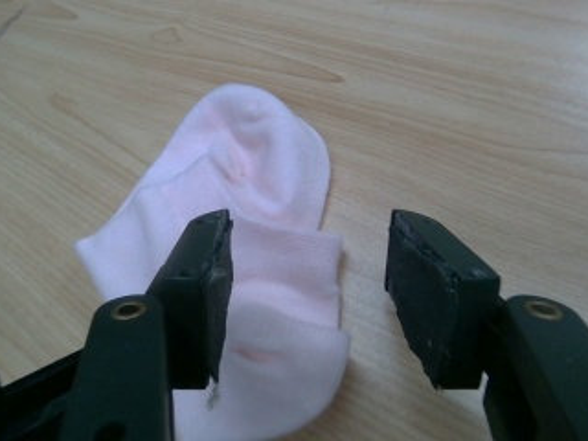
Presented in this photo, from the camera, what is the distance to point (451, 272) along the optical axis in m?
0.072

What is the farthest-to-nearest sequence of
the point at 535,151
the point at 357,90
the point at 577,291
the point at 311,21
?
1. the point at 311,21
2. the point at 357,90
3. the point at 535,151
4. the point at 577,291

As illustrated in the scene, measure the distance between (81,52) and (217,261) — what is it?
201 mm

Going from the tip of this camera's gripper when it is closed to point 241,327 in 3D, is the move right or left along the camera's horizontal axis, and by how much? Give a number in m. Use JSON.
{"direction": "left", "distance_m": 0.018}

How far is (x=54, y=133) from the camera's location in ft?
0.637

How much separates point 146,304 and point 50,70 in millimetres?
210

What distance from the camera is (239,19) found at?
7.87 inches

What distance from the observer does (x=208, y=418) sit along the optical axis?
0.110 metres

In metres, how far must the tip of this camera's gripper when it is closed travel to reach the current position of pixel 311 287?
0.018

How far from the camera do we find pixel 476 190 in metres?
0.135

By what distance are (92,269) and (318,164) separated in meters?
0.089

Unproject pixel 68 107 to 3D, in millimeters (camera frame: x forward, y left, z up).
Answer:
(200, 116, 58)

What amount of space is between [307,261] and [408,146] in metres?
0.060

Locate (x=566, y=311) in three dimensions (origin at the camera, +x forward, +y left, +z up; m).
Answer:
(0.068, -0.046, -0.015)

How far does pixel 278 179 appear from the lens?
5.38 inches

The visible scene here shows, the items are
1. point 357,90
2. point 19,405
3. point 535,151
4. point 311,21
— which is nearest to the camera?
point 19,405

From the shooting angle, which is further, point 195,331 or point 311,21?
point 311,21

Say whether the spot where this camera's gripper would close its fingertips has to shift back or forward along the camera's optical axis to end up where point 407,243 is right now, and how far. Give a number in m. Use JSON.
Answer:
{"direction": "back", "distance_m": 0.025}

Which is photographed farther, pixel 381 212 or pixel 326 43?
pixel 326 43

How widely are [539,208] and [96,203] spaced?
16.8 centimetres

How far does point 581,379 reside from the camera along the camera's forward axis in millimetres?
54

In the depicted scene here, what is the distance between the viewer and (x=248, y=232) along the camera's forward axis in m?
0.129

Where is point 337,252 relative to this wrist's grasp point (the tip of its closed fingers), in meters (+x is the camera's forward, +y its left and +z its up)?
(0.014, -0.009, -0.004)

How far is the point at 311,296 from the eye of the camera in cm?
12.4

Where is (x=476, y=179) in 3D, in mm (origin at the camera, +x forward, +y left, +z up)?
(137, -61, 14)

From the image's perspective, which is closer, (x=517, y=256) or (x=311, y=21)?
(x=517, y=256)

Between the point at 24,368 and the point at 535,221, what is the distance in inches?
7.21
